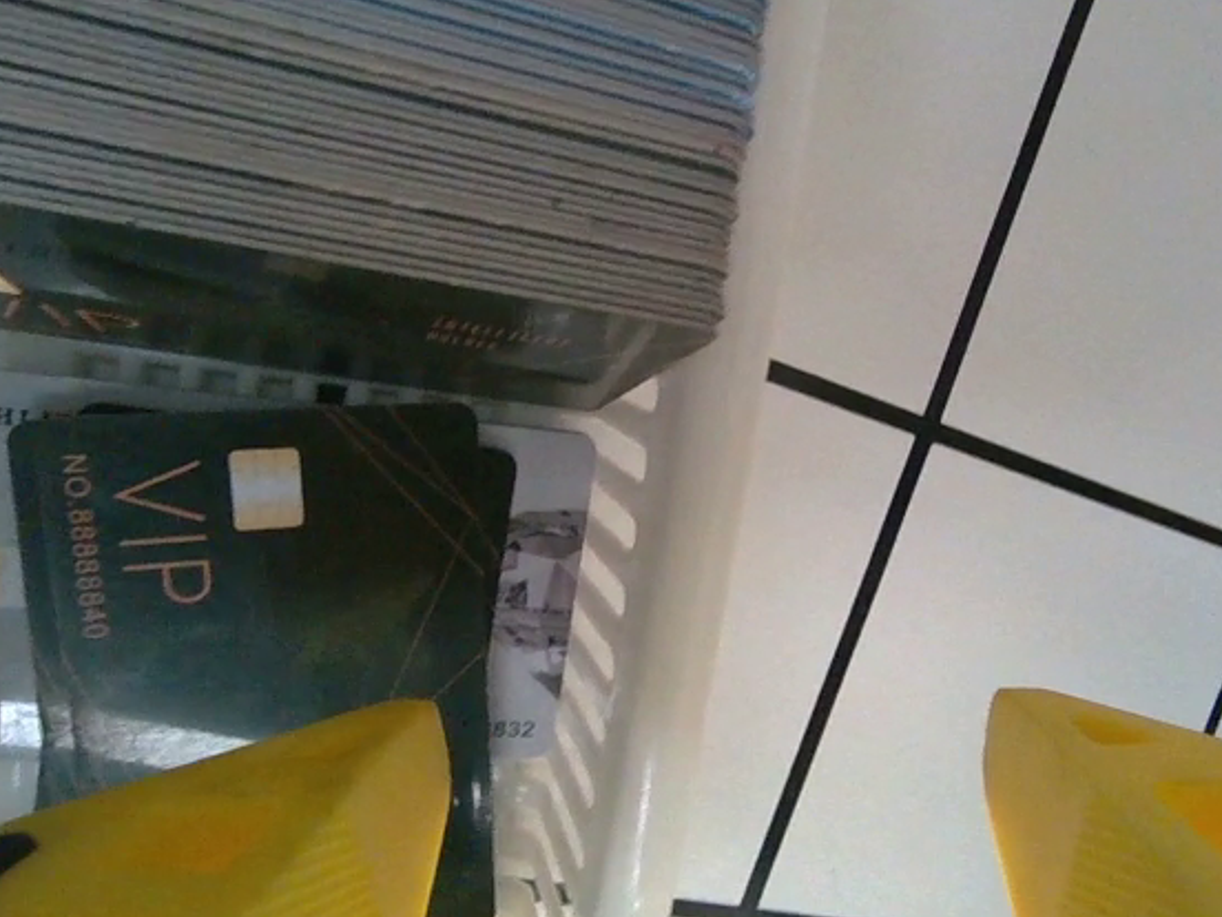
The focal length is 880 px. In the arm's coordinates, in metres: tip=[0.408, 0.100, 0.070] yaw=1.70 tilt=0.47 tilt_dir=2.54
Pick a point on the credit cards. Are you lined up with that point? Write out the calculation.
Credit cards: at (384, 78)
Where the gripper would land: (602, 591)
Error right in the picture: about -0.029 m
Error up in the picture: about 0.065 m
Picture right, in the arm's axes = (cos(yaw), sin(yaw)) = (cos(1.70), sin(1.70)) = (-0.129, 0.992)
Picture up, in the arm's axes = (-sin(yaw), cos(yaw)) = (-0.992, -0.129)
Move = error right * picture right + error up * picture up = -0.029 * (-0.129, 0.992) + 0.065 * (-0.992, -0.129) = (-0.061, -0.037) m
Goal = tip + move = (0.408, 0.100) + (-0.061, -0.037) = (0.347, 0.063) m
Distance to move = sqrt((-0.061)^2 + (-0.037)^2) = 0.071 m
Lined up (within 0.02 m)? 0.071 >= 0.02, so no
